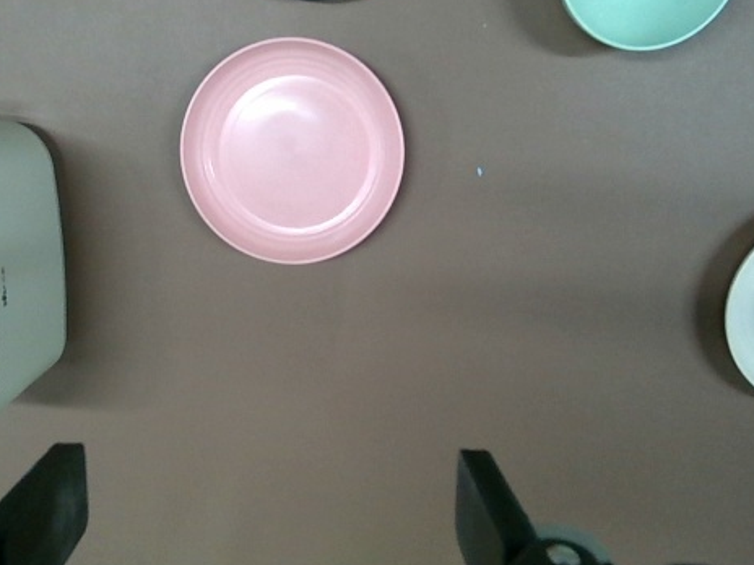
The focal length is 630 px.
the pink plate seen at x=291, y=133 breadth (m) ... 0.201
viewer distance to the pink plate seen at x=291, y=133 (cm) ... 57.4
